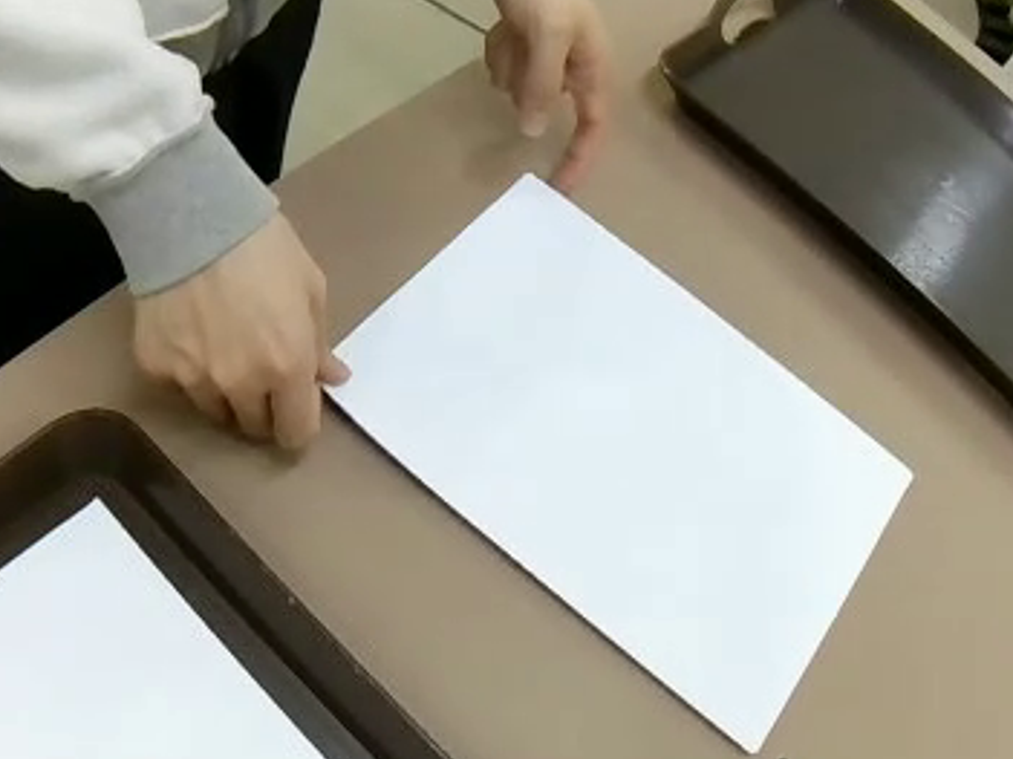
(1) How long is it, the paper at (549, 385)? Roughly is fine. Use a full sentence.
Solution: Physically, the paper at (549, 385) is about 0.30 m in length.
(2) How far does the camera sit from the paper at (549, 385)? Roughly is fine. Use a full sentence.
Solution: Seen from the camera, the paper at (549, 385) lies at a depth of 0.56 m.
